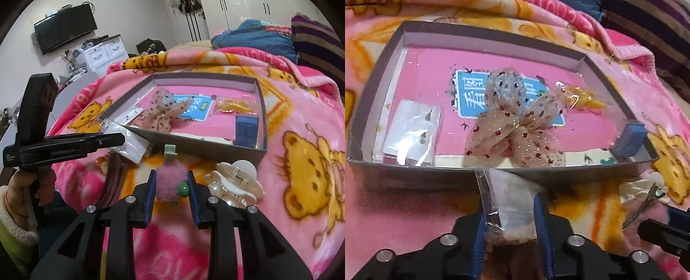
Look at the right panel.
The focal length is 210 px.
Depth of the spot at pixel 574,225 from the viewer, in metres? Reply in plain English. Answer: In camera coordinates, the spot at pixel 574,225 has a depth of 0.168 metres.
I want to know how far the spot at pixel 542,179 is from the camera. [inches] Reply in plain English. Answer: From the viewpoint of this photo, the spot at pixel 542,179 is 6.2 inches away.
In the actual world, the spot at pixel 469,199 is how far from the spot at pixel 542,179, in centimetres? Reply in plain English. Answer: Measured in 3D, the distance from the spot at pixel 469,199 to the spot at pixel 542,179 is 5.7 centimetres.
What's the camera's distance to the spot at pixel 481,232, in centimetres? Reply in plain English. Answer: Along the camera's viewing axis, the spot at pixel 481,232 is 8.2 centimetres out.
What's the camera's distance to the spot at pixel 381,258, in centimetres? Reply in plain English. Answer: Seen from the camera, the spot at pixel 381,258 lies at a depth of 5.8 centimetres.
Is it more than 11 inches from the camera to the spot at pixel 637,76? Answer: Yes.
